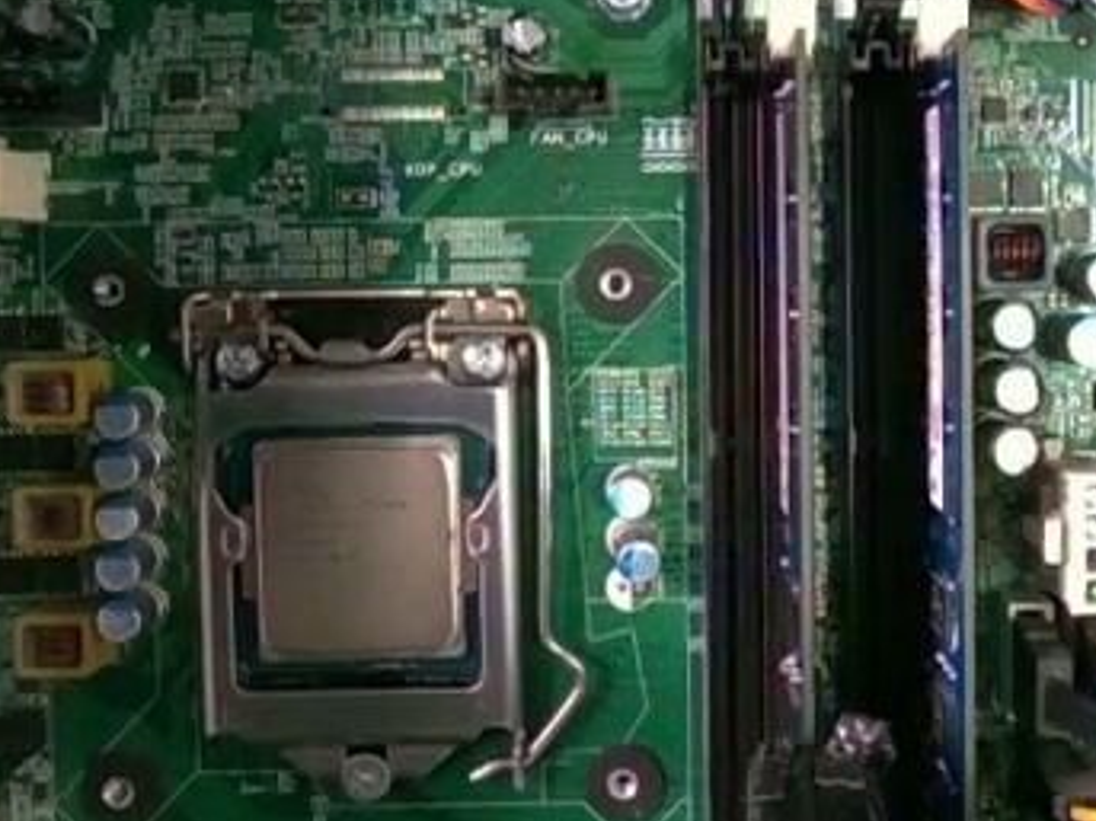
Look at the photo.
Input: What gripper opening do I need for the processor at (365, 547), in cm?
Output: Something like 3.0 centimeters.
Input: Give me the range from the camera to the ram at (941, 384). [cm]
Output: Depth: 17.3 centimeters.
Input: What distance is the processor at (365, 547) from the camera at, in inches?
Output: I'd estimate 7.2 inches.
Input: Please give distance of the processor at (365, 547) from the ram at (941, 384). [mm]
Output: ~85 millimeters
